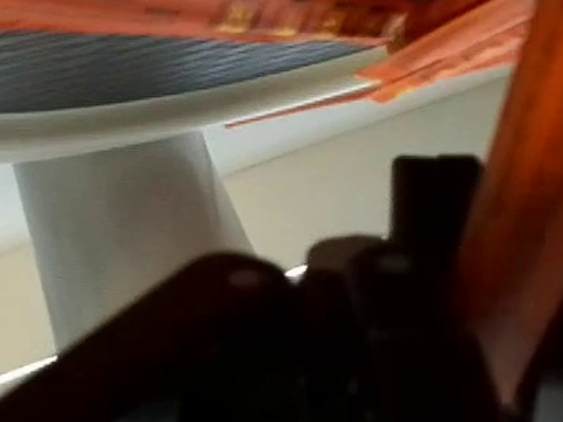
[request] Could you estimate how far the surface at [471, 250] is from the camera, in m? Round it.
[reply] 0.12 meters
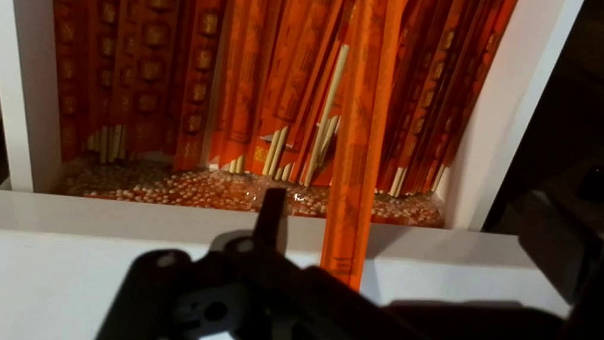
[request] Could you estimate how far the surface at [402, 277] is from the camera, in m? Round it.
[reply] 0.28 meters
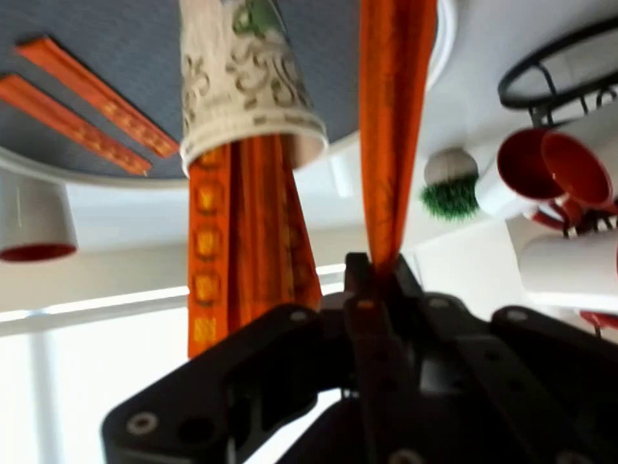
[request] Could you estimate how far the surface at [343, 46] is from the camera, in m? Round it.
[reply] 0.41 meters
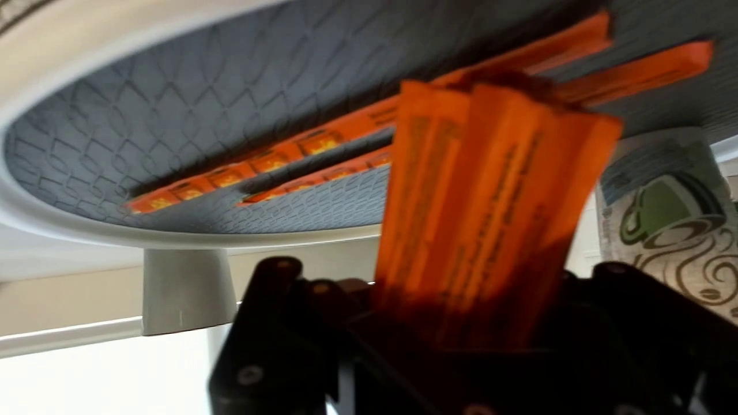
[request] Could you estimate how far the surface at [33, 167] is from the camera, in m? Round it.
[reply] 0.16 meters
